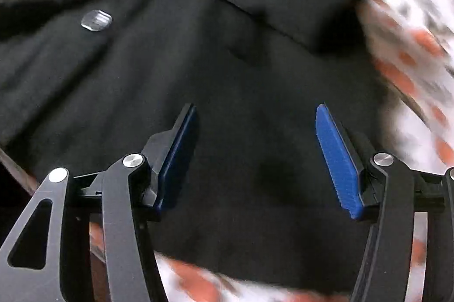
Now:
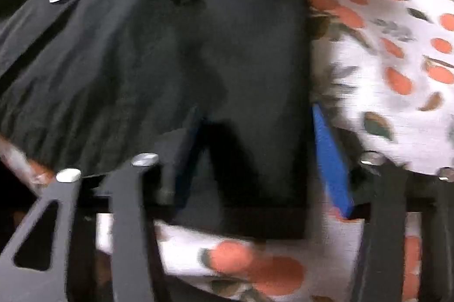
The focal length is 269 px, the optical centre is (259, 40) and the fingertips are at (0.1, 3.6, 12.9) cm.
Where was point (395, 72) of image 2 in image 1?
[443, 142]
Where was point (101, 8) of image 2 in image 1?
[148, 49]
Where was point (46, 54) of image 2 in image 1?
[85, 97]
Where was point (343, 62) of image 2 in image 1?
[400, 130]
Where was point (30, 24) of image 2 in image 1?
[61, 53]
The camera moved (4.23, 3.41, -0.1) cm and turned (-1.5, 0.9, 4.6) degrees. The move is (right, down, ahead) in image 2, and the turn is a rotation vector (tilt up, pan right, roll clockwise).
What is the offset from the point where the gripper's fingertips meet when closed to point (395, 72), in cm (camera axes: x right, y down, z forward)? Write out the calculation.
In image 1: (443, 142)
Lens distortion: too large to triangulate
Depth by eye ≈ 13.6 cm
Right of the camera ≈ 7.6 cm
Down from the camera ≈ 1.8 cm
Offset = (right, down, depth) - fingertips = (7.6, 1.8, 13.6) - (0.1, 3.6, 12.9) = (7.5, -1.8, 0.7) cm
Would closing now pinch that exact spot? no
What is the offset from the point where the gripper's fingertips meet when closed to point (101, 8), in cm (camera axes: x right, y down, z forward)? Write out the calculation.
In image 1: (148, 49)
Lens distortion: too large to triangulate
Depth by eye ≈ 18.6 cm
Right of the camera ≈ -12.6 cm
Down from the camera ≈ -2.6 cm
Offset = (right, down, depth) - fingertips = (-12.6, -2.6, 18.6) - (0.1, 3.6, 12.9) = (-12.7, -6.2, 5.7) cm
Would closing now pinch that exact spot? no
